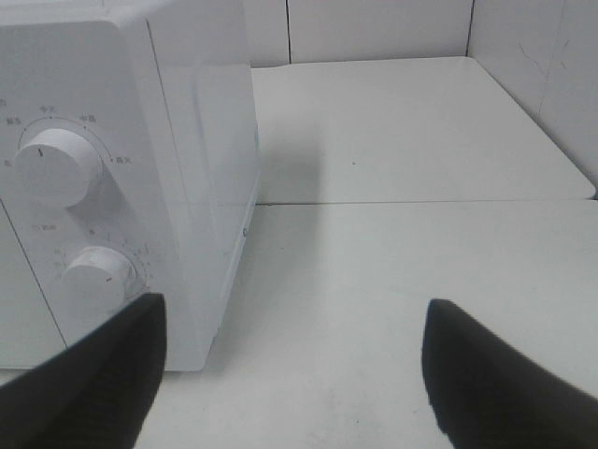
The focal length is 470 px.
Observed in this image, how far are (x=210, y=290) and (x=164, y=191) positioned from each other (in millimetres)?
111

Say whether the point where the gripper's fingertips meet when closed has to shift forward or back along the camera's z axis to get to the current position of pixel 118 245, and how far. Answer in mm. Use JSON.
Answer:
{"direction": "forward", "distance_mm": 150}

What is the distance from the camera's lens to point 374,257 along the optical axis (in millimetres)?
445

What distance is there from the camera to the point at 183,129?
28.2 cm

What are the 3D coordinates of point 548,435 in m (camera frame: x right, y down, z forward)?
(0.039, 0.036, 0.074)

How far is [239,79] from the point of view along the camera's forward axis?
441 mm

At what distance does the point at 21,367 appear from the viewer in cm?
33.2

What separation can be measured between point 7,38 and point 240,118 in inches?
9.69

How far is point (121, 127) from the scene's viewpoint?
232 millimetres

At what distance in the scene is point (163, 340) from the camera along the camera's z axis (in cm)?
11.5

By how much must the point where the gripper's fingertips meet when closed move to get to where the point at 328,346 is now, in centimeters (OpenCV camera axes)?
(2.2, 7.5, 23.6)

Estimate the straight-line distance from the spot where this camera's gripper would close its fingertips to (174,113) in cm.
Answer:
18.2

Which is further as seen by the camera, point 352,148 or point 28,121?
point 352,148

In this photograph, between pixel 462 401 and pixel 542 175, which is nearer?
pixel 462 401

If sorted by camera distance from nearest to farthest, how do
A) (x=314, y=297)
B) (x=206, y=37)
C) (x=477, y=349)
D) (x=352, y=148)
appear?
(x=477, y=349), (x=206, y=37), (x=314, y=297), (x=352, y=148)

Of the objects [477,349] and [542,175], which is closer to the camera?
[477,349]

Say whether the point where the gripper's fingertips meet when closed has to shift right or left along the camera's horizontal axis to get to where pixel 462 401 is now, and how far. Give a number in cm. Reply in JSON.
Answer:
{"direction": "right", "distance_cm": 3.5}

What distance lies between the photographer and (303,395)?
1.051 ft

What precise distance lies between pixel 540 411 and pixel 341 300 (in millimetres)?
325

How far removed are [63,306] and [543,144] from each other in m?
0.596

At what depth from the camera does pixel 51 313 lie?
11.94 inches

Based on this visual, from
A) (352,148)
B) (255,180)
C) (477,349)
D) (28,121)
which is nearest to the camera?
(477,349)

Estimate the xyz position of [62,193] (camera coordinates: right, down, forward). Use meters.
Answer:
(-0.119, -0.007, 0.236)

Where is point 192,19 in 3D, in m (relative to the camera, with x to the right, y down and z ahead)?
(-0.068, -0.119, 0.297)

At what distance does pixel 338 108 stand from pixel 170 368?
0.550m

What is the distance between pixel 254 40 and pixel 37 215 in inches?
30.41

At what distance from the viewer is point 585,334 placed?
0.355 m
